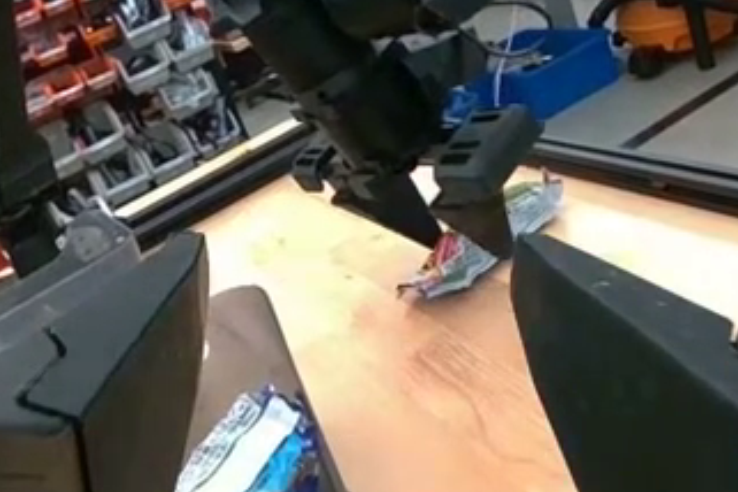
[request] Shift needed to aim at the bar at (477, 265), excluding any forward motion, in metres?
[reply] right: 0.102 m, then down: 0.178 m
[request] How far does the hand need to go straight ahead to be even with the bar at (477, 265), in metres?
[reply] 0.303 m
